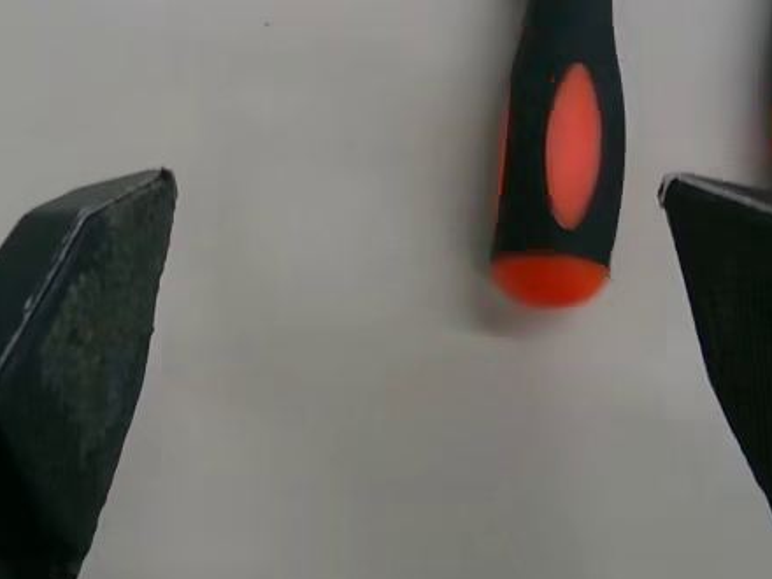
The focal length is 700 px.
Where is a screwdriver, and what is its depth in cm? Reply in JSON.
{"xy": [564, 134], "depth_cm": 14.6}
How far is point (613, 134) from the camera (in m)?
0.148
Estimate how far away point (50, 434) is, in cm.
6.2
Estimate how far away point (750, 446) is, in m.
0.077
